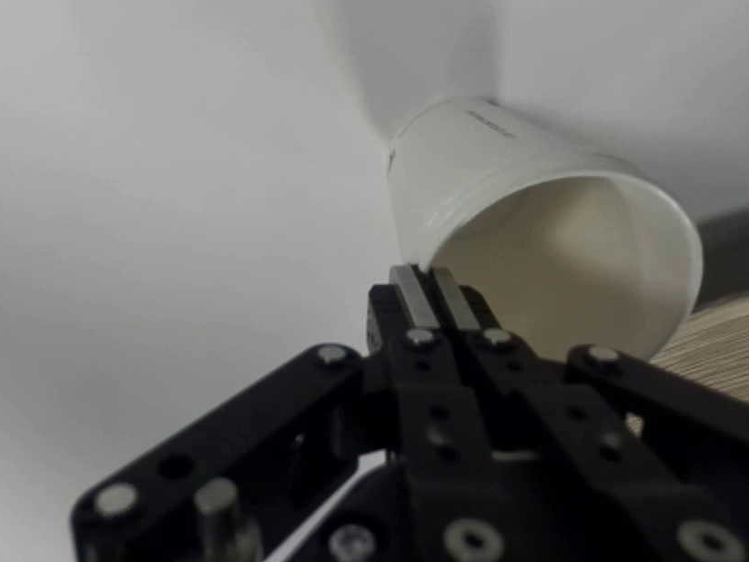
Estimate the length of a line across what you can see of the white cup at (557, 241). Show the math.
Physical span ≈ 12.9 cm
Edges: (395, 130), (679, 324)
Apparent span = √((679 - 395)² + (324 - 130)²) = 344 px
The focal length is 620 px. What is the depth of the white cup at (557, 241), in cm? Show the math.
Distance from the camera = focal length · physical span / apparent span = 620 · 12.9 / 344 = 23.2 cm
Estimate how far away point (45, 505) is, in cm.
38.5
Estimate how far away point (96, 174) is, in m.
0.28
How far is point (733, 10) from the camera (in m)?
0.24
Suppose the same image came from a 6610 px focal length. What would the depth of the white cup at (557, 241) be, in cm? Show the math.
Distance from the camera = focal length · physical span / apparent span = 6610 · 12.9 / 344 = 247.9 cm
